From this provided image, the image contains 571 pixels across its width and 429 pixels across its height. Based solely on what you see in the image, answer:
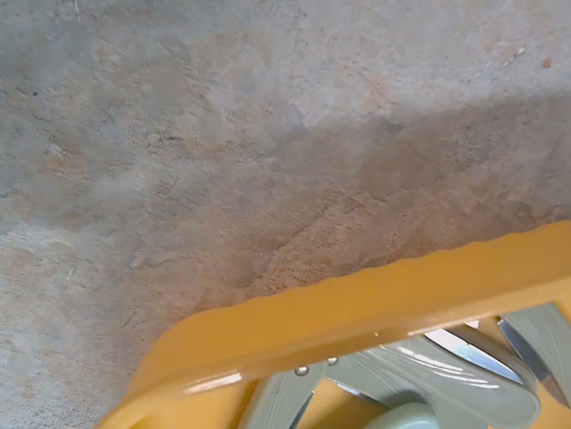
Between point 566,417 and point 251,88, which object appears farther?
point 566,417

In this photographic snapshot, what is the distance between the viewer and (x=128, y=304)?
166 millimetres

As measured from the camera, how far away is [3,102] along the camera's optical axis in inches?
5.69

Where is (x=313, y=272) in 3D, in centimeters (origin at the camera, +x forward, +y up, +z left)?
(17.2, -2.3, -1.2)

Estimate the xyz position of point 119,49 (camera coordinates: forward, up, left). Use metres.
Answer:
(0.145, 0.051, 0.055)

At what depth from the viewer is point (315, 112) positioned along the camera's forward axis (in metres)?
0.157

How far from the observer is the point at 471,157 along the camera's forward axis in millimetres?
169

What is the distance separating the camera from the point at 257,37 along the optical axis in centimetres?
14.9

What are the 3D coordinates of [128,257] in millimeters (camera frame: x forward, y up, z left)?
(161, -16, 60)

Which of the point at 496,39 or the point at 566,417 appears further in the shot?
the point at 566,417

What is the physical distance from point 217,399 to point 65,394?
0.062 meters

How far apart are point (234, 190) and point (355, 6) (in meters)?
0.074

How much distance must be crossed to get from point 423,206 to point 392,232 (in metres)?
0.016

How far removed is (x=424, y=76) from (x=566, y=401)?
150 millimetres

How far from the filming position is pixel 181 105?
0.151 meters

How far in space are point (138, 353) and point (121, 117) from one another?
0.088 m

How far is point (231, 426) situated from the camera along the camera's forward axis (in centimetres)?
17.9

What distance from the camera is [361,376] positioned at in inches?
6.61

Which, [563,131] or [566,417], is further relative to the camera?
[566,417]

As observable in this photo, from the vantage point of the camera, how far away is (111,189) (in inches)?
6.10

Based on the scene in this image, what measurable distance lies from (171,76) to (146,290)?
0.248 ft
